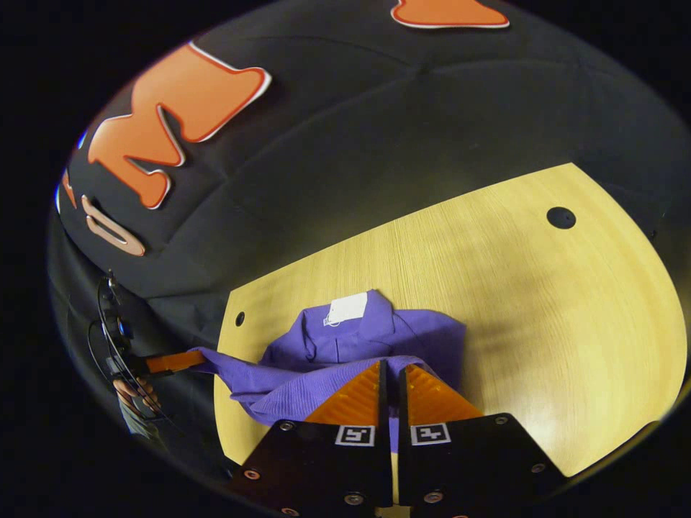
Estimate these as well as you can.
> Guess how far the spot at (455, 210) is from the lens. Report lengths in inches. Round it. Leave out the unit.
16
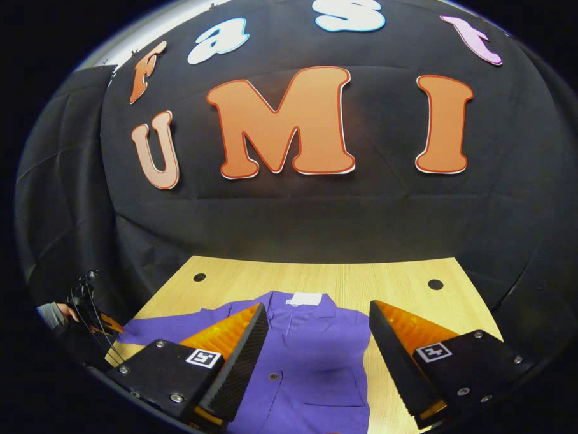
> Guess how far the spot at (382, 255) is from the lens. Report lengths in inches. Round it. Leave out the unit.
25
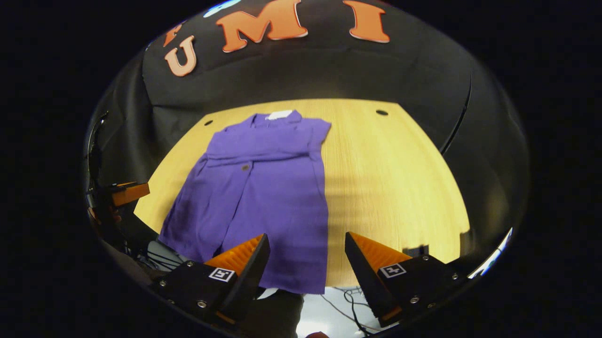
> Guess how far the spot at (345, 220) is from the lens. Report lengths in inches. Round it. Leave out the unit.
10
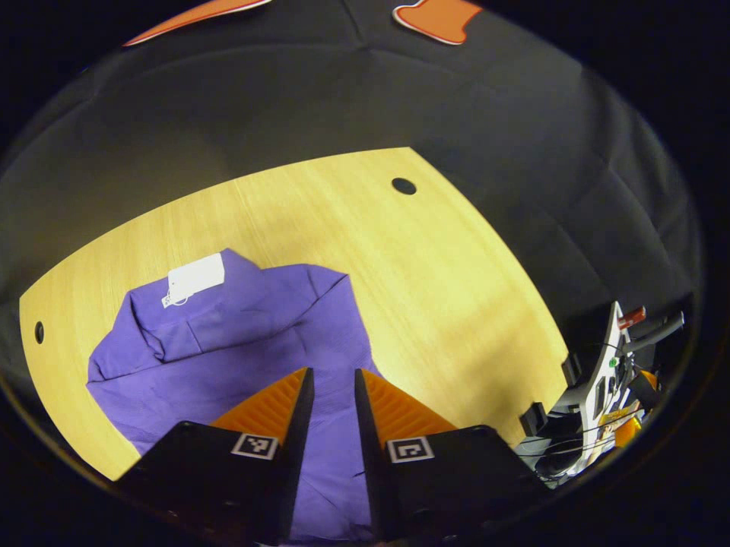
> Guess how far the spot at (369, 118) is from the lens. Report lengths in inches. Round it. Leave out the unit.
14
